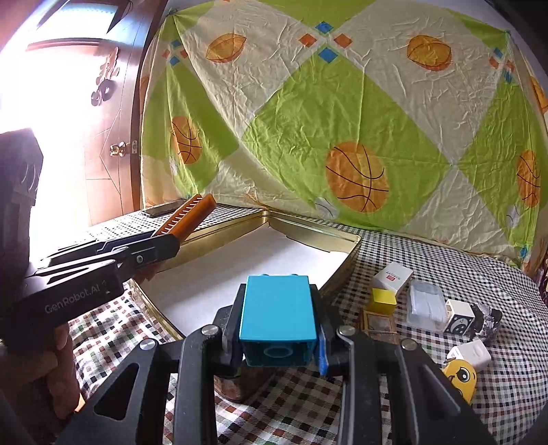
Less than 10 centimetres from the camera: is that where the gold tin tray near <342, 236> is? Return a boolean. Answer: False
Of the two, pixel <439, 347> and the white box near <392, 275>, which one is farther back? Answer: It would be the white box near <392, 275>.
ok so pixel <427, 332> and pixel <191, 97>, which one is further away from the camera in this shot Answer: Pixel <191, 97> lies farther out.
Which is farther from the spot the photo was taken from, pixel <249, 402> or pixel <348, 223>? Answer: Pixel <348, 223>, by depth.
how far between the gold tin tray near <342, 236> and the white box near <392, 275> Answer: approx 10.6 centimetres
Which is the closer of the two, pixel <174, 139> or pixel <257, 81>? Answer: Pixel <257, 81> sits closer.
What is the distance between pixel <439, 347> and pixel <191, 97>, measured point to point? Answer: It's about 80.2 centimetres.
